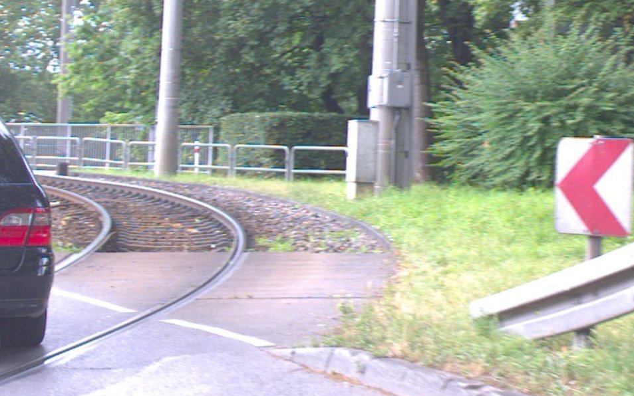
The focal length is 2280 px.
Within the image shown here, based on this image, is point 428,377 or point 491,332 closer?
point 428,377

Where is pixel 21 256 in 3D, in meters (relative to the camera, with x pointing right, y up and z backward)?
(-1.55, -0.31, -12.02)

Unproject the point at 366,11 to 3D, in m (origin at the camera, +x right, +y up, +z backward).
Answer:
(1.09, 4.06, -49.90)

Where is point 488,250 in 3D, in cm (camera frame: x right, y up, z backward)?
(153, -46, -2030)

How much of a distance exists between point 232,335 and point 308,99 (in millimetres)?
38639

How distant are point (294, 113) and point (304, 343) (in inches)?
1452

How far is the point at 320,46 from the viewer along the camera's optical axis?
183 feet

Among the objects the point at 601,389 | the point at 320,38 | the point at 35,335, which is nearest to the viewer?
the point at 601,389

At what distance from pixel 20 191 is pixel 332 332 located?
2.61 metres

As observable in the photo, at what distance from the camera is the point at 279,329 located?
14.1 meters

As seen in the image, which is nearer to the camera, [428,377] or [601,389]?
[601,389]

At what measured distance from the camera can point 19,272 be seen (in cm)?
1192

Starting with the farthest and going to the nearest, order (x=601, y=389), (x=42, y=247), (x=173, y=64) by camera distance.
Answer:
(x=173, y=64) → (x=42, y=247) → (x=601, y=389)

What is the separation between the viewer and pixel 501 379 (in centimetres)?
1072

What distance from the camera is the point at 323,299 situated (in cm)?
1640

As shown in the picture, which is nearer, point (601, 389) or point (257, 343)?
point (601, 389)

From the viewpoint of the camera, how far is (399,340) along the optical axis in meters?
12.5

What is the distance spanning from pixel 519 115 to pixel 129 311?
1583cm

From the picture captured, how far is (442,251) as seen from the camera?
19962mm

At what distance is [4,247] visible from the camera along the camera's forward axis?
11.9m

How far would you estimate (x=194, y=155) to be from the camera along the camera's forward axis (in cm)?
4410

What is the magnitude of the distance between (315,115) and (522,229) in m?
26.9

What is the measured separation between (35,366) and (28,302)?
86cm
